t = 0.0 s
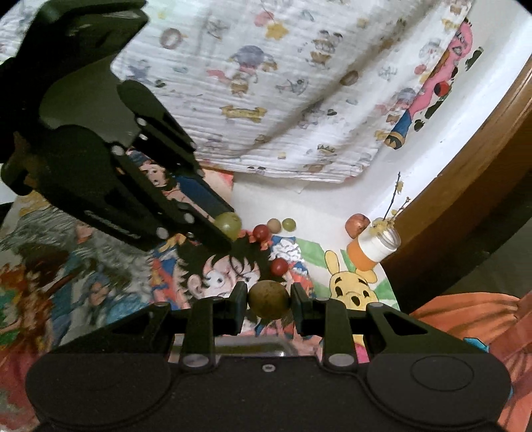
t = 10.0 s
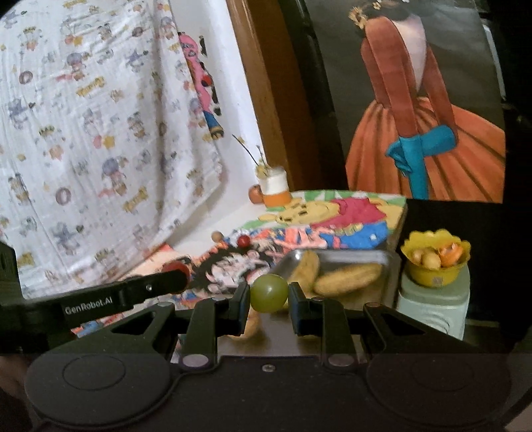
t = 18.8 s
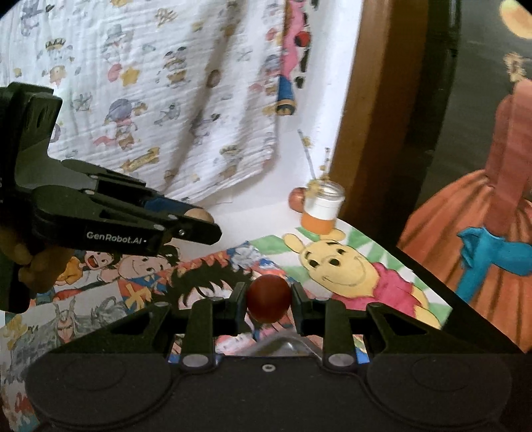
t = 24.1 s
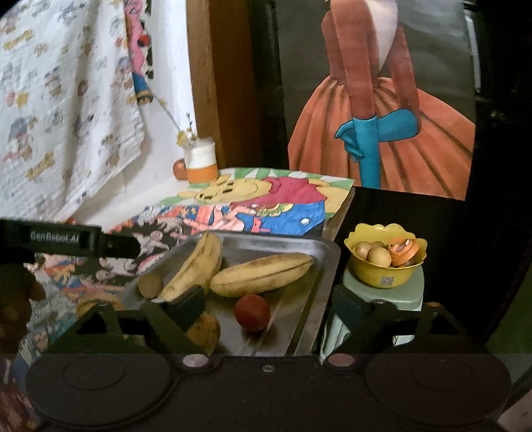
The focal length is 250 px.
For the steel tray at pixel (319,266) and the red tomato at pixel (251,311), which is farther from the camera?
The steel tray.
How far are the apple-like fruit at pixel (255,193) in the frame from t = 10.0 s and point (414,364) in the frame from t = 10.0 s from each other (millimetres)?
731 millimetres.
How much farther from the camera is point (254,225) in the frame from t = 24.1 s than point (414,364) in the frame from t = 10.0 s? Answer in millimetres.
293 millimetres.
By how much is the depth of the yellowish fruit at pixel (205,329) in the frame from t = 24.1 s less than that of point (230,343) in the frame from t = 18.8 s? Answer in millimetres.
155 millimetres.
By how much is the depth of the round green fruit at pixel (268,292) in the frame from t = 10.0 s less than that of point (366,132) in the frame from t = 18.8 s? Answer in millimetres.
345 millimetres.
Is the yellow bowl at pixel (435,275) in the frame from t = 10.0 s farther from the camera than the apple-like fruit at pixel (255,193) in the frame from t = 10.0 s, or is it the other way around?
The apple-like fruit.
